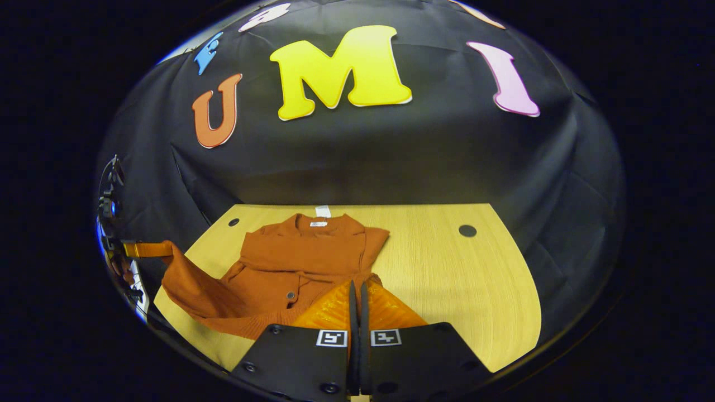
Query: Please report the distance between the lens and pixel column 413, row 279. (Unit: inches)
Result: Around 13.8 in
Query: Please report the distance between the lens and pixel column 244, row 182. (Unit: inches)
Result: Around 23.5 in
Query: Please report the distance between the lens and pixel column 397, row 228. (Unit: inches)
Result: Around 20.2 in
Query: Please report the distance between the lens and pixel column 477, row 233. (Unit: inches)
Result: Around 17.1 in
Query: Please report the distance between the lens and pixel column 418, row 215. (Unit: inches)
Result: Around 21.7 in
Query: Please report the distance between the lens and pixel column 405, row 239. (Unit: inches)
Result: Around 18.4 in
